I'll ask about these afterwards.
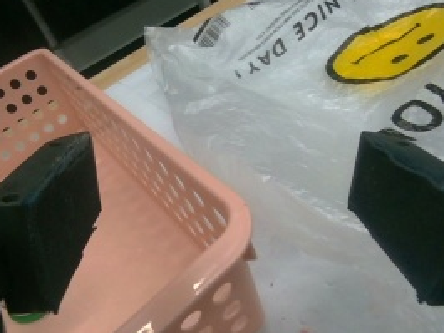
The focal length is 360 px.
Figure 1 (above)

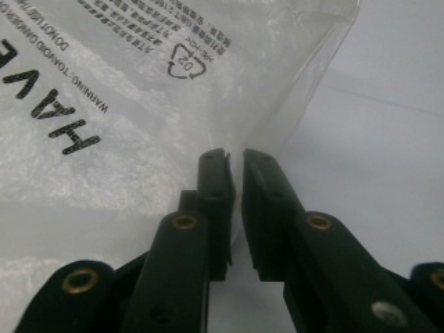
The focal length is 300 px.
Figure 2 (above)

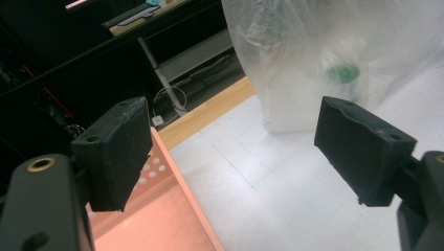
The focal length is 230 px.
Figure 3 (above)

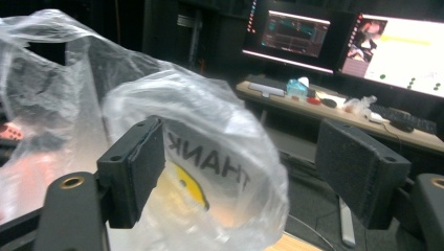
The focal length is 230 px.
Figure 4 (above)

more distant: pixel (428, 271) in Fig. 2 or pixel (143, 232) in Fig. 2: Pixel (143, 232) in Fig. 2.
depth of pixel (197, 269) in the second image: 2.3 in.
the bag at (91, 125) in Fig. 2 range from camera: 5.2 in.
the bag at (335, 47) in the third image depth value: 9.6 in.
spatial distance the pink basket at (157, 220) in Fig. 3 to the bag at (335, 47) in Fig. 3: 11.2 in.
